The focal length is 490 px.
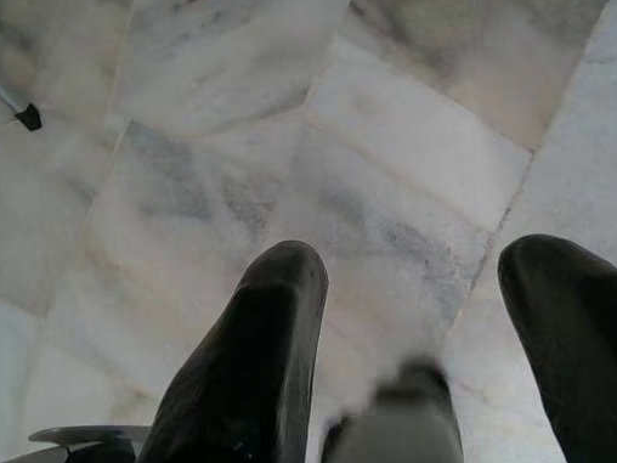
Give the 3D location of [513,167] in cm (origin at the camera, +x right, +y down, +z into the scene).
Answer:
(26.2, -8.2, 61.2)

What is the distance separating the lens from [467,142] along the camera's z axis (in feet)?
2.059

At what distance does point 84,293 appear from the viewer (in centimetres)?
74.9

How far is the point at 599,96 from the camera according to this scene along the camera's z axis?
594 millimetres

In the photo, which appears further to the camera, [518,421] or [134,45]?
[134,45]

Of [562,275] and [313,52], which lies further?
[313,52]

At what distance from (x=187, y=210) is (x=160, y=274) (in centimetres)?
9.9

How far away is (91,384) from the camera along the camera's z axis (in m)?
0.732

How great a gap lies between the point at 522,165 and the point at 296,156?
29.8 cm

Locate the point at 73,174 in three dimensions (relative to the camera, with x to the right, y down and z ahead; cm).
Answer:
(-36.2, -8.8, 77.9)

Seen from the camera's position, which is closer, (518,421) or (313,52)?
(518,421)

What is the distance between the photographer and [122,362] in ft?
2.373

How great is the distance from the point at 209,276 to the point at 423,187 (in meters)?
0.320

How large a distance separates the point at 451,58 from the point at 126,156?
0.488 metres

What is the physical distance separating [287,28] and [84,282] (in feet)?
1.566

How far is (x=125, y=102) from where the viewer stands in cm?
76.5

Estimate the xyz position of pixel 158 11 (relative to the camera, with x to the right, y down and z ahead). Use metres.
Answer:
(-0.229, -0.336, 0.765)

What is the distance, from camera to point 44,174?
0.798 m

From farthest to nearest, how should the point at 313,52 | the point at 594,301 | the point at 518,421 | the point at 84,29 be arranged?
the point at 84,29 > the point at 313,52 > the point at 518,421 > the point at 594,301

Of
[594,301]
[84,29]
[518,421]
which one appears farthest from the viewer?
[84,29]

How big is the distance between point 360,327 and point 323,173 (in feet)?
0.698

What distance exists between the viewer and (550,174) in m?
0.601

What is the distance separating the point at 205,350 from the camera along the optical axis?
6.8cm
